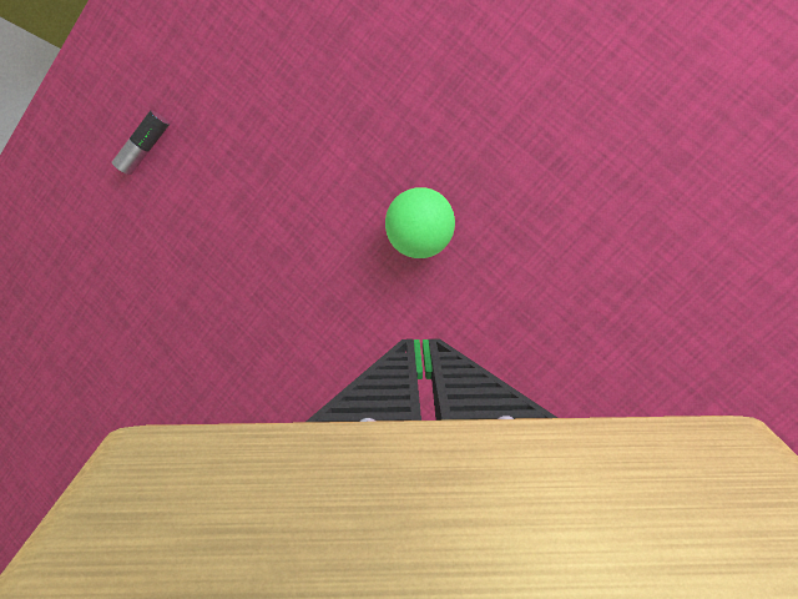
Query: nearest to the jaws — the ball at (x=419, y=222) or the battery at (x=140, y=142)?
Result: The ball
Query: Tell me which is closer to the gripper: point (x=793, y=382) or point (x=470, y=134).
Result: Point (x=470, y=134)
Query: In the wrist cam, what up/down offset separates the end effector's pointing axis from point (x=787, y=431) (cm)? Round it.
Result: Down: 9 cm
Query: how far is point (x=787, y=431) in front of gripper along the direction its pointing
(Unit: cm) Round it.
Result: 3 cm
